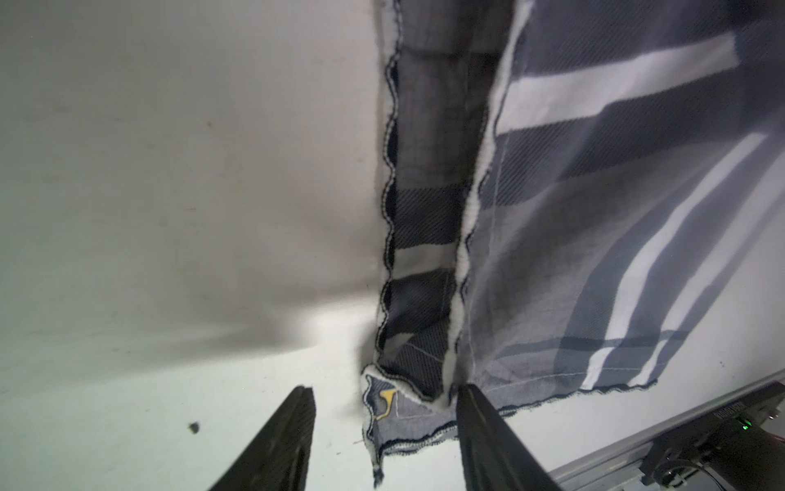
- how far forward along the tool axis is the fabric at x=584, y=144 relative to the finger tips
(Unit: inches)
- roughly 1.2 in
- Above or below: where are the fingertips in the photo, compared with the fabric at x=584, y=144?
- below
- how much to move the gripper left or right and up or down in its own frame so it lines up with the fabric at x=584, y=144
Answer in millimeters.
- right: 64 mm / up: 74 mm
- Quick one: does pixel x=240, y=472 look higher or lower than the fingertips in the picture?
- lower
